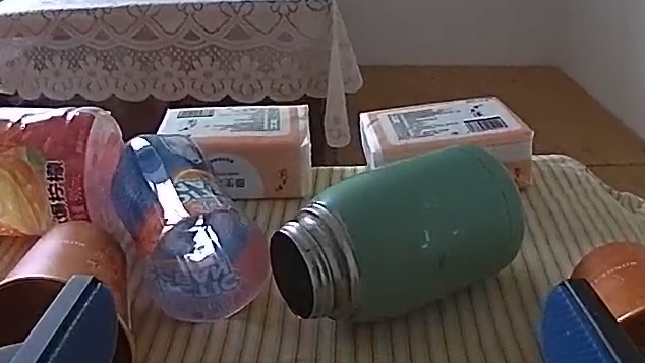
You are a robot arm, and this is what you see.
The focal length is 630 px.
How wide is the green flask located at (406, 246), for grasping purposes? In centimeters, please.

7.7 centimeters

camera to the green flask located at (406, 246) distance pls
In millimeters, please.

291 millimeters

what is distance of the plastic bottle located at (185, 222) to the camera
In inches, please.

11.8 inches

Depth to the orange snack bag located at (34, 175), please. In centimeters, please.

34.3 centimeters

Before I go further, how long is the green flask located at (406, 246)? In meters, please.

0.137 meters

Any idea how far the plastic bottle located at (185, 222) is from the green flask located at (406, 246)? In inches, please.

4.2 inches

